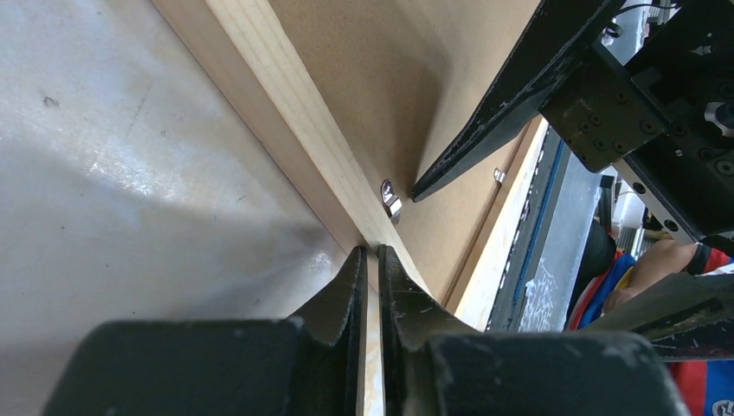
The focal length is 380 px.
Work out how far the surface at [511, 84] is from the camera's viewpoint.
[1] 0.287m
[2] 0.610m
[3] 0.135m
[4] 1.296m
3
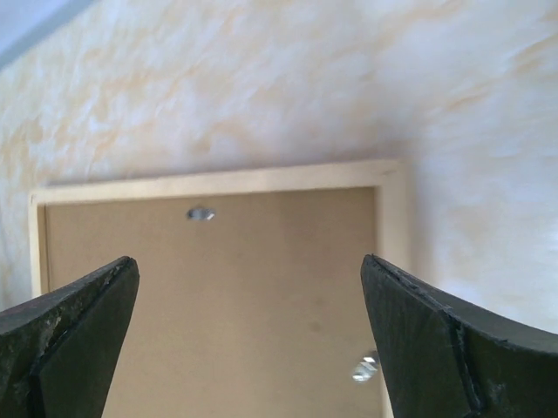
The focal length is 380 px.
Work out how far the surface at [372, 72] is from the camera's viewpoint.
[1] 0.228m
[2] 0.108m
1
